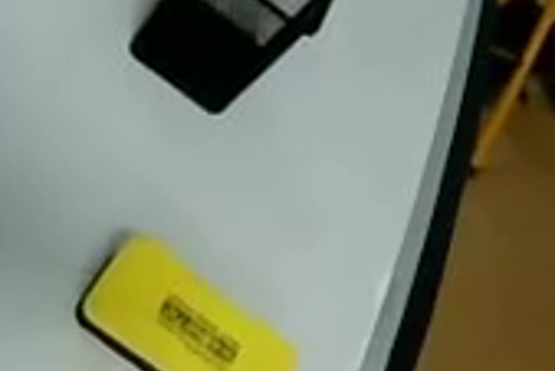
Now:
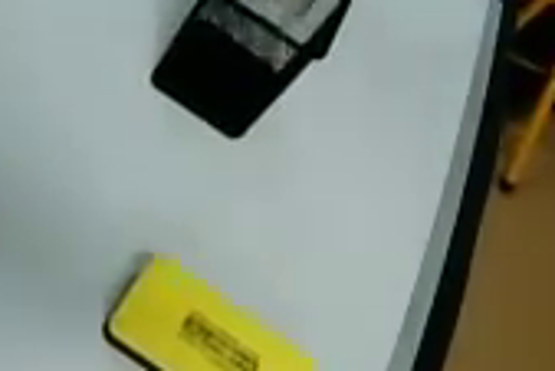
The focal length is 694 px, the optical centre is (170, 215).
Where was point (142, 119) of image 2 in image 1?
[120, 90]
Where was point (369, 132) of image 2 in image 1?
[351, 114]
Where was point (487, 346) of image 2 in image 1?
[446, 329]
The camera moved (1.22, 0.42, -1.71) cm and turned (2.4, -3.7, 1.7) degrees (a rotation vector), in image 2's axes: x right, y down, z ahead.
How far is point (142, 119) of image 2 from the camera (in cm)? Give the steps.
Same point in image 1: (120, 90)
Lens distortion: small
Corrected for the turn = (120, 90) rotated by (-2.4, 3.7, -1.7) degrees = (162, 121)
Parallax in x = 162 − 142 = 20 px
Pixels from centre = 162 − 170 = -8 px
Depth = (focal length × move right − pixels from centre × move ahead) ÷ parallax = (694 × 1.22 − (-8) × (-1.71)) ÷ 20 = (846.68 − 13.68) ÷ 20 = 833 ÷ 20 = 41.6 cm
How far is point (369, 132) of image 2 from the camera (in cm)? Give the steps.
Same point in image 1: (351, 114)
Lens distortion: too large to triangulate
Estimated depth ≈ 49.2 cm
